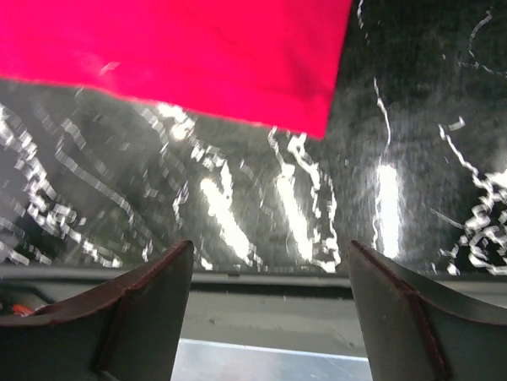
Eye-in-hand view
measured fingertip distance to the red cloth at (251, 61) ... 83 mm
